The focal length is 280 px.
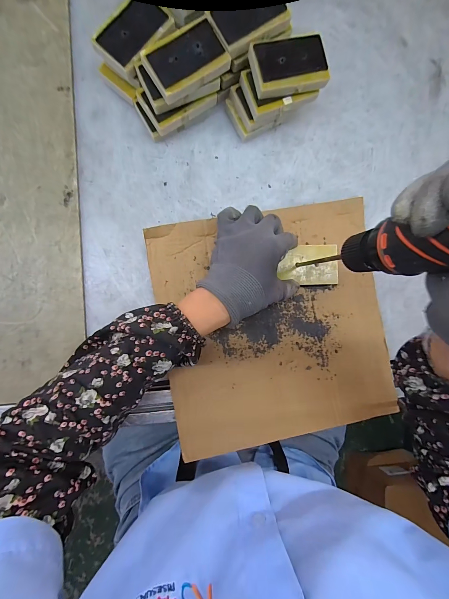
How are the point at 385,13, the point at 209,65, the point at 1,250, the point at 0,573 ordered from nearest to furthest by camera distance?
the point at 0,573
the point at 209,65
the point at 1,250
the point at 385,13

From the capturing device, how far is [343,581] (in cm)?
16.3

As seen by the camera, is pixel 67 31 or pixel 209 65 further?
pixel 67 31

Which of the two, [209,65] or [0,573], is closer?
[0,573]

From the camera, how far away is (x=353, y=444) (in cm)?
115.2

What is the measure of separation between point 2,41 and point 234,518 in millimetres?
569

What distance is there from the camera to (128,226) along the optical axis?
0.349 m

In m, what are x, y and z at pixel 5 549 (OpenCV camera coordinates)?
(-0.131, 0.149, 0.165)

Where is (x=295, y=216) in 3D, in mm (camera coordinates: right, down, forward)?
(94, -110, 367)

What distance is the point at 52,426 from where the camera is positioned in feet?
0.726

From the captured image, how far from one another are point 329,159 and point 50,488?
1.513ft

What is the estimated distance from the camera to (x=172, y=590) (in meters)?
0.165

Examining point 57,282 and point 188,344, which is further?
point 57,282

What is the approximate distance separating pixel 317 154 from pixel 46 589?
48.1 cm

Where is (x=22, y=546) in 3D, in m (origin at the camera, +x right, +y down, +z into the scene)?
(-0.124, 0.152, 0.170)

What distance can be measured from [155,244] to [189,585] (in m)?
0.307

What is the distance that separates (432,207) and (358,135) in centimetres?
32.3

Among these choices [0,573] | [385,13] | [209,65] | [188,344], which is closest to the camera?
[0,573]

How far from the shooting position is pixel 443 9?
1.302 ft

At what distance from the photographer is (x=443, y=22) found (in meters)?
0.397

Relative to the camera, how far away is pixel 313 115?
1.224 ft

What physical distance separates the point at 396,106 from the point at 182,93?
30.1 cm

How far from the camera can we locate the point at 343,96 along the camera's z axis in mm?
379
